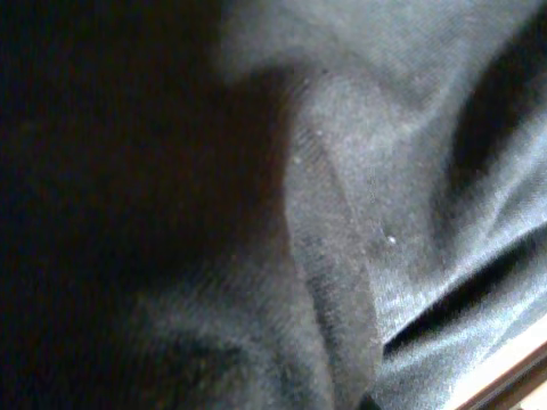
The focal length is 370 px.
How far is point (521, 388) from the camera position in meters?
0.26

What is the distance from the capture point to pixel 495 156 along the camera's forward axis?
100mm

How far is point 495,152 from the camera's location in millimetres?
101

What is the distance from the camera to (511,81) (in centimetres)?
10.3

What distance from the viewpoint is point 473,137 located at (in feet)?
0.34
